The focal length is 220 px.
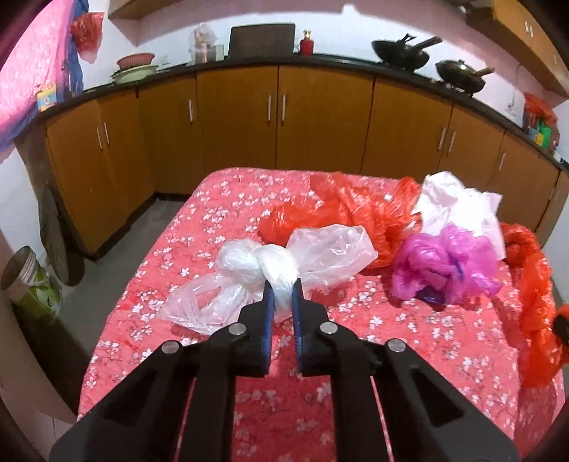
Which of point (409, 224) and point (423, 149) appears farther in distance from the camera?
point (423, 149)

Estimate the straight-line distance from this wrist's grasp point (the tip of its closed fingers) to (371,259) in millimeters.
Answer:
60

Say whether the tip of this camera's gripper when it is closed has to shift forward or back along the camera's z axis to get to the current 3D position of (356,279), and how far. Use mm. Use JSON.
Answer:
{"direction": "forward", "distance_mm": 65}

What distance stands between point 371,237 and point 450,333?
4.87 inches

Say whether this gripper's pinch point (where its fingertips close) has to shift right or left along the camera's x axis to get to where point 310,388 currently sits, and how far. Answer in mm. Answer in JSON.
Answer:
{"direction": "right", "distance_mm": 18}

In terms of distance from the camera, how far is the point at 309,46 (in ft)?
3.140

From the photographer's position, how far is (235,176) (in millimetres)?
341

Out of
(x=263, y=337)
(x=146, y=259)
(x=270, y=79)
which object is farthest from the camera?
(x=270, y=79)

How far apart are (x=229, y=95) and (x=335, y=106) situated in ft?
1.474

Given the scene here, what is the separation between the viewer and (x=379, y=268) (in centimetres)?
20.7

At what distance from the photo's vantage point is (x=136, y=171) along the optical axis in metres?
0.983

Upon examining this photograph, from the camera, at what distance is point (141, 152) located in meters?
0.978

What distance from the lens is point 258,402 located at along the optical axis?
10.9 centimetres

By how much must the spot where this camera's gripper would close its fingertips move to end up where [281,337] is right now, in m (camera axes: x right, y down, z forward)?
(-0.002, 0.045, 0.020)

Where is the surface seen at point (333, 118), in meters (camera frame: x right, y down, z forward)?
(0.201, -0.461, 0.800)

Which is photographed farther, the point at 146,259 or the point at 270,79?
the point at 270,79

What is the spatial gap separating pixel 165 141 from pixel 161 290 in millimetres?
1080

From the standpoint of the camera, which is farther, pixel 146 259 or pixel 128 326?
pixel 146 259

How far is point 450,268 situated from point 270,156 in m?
0.913

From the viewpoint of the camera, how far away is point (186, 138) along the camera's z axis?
0.946 metres

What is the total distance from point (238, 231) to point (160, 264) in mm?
95

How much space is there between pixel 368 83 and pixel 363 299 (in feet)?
2.812

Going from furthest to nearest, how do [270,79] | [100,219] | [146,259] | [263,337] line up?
[100,219]
[270,79]
[146,259]
[263,337]

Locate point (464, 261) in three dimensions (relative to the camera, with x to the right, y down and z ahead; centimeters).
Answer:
(15.2, 2.6, 13.8)

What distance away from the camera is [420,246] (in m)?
0.150

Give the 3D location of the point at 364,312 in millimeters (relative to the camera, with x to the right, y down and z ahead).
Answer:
(67, 69, 167)

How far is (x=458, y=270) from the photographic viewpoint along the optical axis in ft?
0.456
